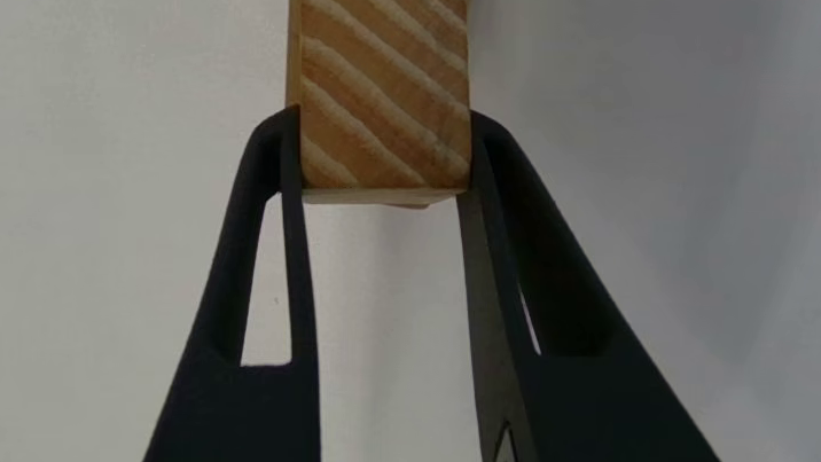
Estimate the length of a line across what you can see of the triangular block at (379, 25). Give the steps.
True size ≈ 2.6 cm
Edges: (290, 19), (467, 32)
Size in the image = √((467 − 290)² + (32 − 19)²) = 177 px
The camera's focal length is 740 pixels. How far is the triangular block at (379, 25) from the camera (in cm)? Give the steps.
Depth = focal length × true size ÷ size in the image = 740 × 2.6 ÷ 177 = 10.9 cm
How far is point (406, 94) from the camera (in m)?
0.107
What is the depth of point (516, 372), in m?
0.075
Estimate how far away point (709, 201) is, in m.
0.177
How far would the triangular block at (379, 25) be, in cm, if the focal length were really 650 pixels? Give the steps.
Depth = focal length × true size ÷ size in the image = 650 × 2.6 ÷ 177 = 9.5 cm
